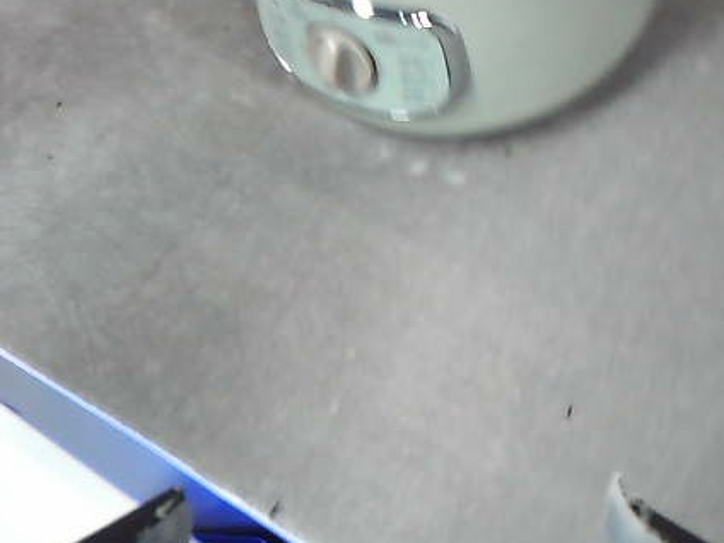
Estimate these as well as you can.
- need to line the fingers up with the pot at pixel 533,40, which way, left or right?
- Right, as far as I can tell.
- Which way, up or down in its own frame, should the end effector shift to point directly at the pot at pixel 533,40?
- It's up in the gripper's frame.
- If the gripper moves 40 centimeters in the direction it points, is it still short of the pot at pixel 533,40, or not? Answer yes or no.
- no
